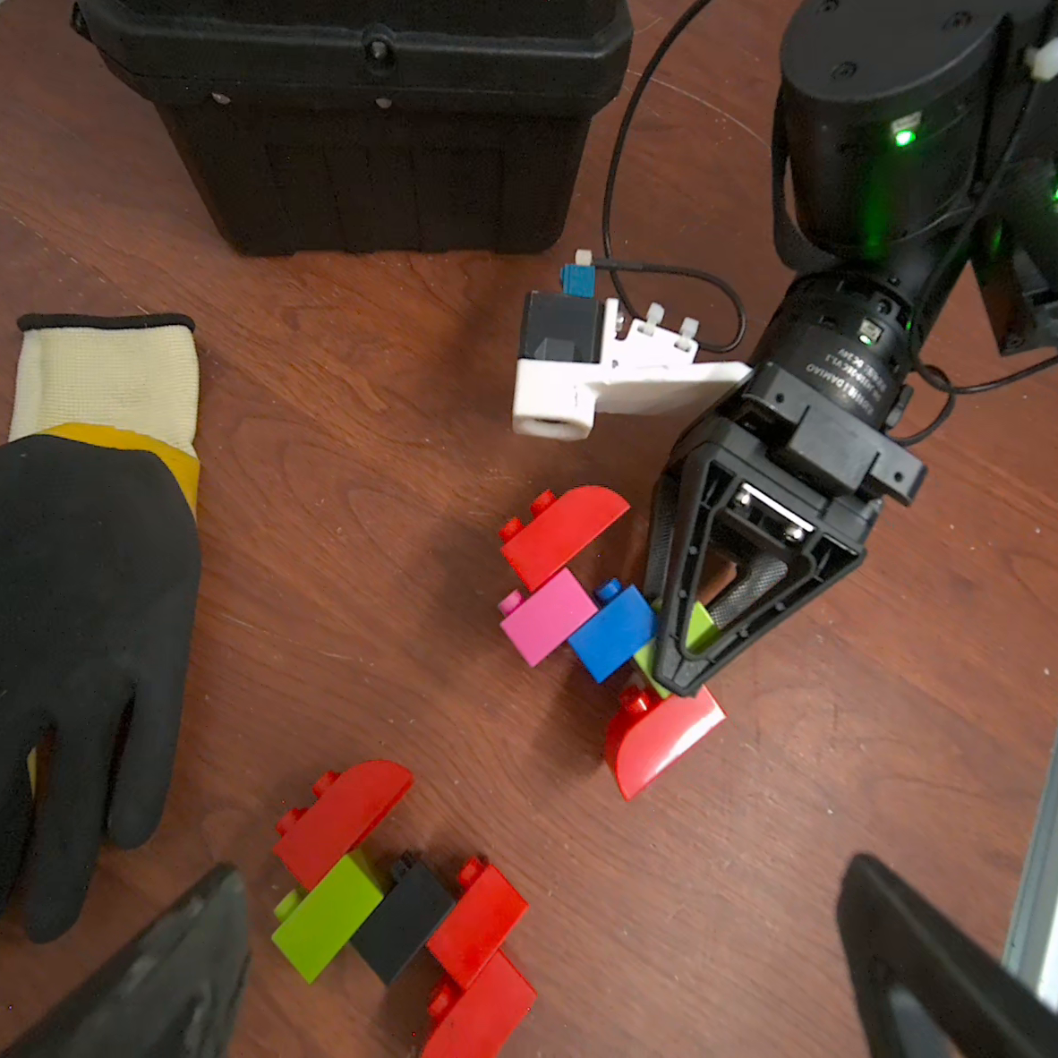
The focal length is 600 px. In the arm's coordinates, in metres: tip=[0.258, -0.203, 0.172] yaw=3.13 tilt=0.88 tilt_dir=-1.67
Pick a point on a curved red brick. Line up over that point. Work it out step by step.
Curved red brick: pixel (560, 533)
Where the gripper would land: (507, 836)
Error right in the image ≈ 0.014 m
Error up in the image ≈ 0.098 m
Image right, in the arm's axes = (cos(yaw), sin(yaw)) = (cos(3.13), sin(3.13)) = (-1.000, 0.012)
Image up, in the arm's axes = (-sin(yaw), cos(yaw)) = (-0.012, -1.000)
Move = error right * image right + error up * image up = 0.014 * (-1.000, 0.012) + 0.098 * (-0.012, -1.000) = (-0.015, -0.098) m
Target = tip + move = (0.258, -0.203) + (-0.015, -0.098) = (0.243, -0.301) m
Length of the move = sqrt((-0.015)^2 + (-0.098)^2) = 0.099 m
Already lined up (within 0.02 m)? 0.099 >= 0.02, so no
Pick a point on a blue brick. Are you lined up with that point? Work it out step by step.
Blue brick: pixel (614, 632)
Where the gripper would land: (507, 836)
Error right in the image ≈ 0.034 m
Error up in the image ≈ 0.064 m
Image right, in the arm's axes = (cos(yaw), sin(yaw)) = (cos(3.13), sin(3.13)) = (-1.000, 0.012)
Image up, in the arm's axes = (-sin(yaw), cos(yaw)) = (-0.012, -1.000)
Move = error right * image right + error up * image up = 0.034 * (-1.000, 0.012) + 0.064 * (-0.012, -1.000) = (-0.035, -0.064) m
Target = tip + move = (0.258, -0.203) + (-0.035, -0.064) = (0.223, -0.267) m
Length of the move = sqrt((-0.035)^2 + (-0.064)^2) = 0.073 m
Lined up (within 0.02 m)? 0.073 >= 0.02, so no
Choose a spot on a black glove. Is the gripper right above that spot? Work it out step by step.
Black glove: pixel (12, 635)
Where the gripper would land: (507, 836)
Error right in the image ≈ -0.195 m
Error up in the image ≈ 0.068 m
Image right, in the arm's axes = (cos(yaw), sin(yaw)) = (cos(3.13), sin(3.13)) = (-1.000, 0.012)
Image up, in the arm's axes = (-sin(yaw), cos(yaw)) = (-0.012, -1.000)
Move = error right * image right + error up * image up = -0.195 * (-1.000, 0.012) + 0.068 * (-0.012, -1.000) = (0.194, -0.070) m
Target = tip + move = (0.258, -0.203) + (0.194, -0.070) = (0.452, -0.273) m
Length of the move = sqrt(0.194^2 + (-0.070)^2) = 0.206 m
Lined up (within 0.02 m)? 0.206 >= 0.02, so no
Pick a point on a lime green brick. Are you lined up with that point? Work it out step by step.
Lime green brick: pixel (704, 625)
Where the gripper would land: (507, 836)
Error right in the image ≈ 0.066 m
Error up in the image ≈ 0.067 m
Image right, in the arm's axes = (cos(yaw), sin(yaw)) = (cos(3.13), sin(3.13)) = (-1.000, 0.012)
Image up, in the arm's axes = (-sin(yaw), cos(yaw)) = (-0.012, -1.000)
Move = error right * image right + error up * image up = 0.066 * (-1.000, 0.012) + 0.067 * (-0.012, -1.000) = (-0.067, -0.066) m
Target = tip + move = (0.258, -0.203) + (-0.067, -0.066) = (0.191, -0.269) m
Length of the move = sqrt((-0.067)^2 + (-0.066)^2) = 0.094 m
Lined up (within 0.02 m)? 0.094 >= 0.02, so no
